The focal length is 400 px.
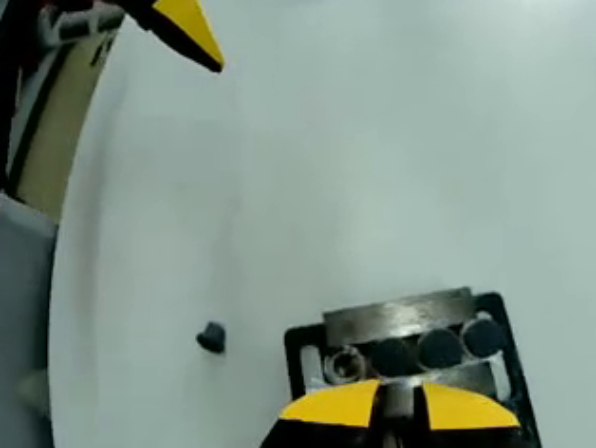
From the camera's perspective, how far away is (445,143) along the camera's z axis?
0.290 m

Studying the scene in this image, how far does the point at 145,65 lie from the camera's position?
392 mm

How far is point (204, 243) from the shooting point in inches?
11.25

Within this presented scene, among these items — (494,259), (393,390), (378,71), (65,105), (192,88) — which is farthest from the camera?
(65,105)

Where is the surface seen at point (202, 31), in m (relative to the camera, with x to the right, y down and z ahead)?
(-0.049, -0.087, 0.170)

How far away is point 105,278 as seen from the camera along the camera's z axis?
28.7 centimetres

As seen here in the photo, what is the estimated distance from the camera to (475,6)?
1.190 ft

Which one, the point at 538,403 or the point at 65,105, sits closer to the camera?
the point at 538,403

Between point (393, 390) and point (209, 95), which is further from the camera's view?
point (209, 95)

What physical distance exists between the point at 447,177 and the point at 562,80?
0.564 ft

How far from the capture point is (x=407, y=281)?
0.817 feet

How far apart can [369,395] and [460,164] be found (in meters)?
0.226

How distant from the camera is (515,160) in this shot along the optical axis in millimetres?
274

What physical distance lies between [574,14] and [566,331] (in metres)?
0.378

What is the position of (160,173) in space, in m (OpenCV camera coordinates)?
(-0.116, -0.039, 0.321)

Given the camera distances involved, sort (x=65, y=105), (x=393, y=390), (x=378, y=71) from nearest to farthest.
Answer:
(x=393, y=390) → (x=378, y=71) → (x=65, y=105)

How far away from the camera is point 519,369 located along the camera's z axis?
0.207 metres

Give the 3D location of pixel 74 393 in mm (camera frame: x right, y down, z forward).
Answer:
(-173, 126, 250)

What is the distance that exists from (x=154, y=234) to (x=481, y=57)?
0.325 meters

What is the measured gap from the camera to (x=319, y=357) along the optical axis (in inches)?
9.31

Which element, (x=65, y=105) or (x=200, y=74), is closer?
(x=200, y=74)

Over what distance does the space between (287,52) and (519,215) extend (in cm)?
25.7

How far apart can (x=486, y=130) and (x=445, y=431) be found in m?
0.273
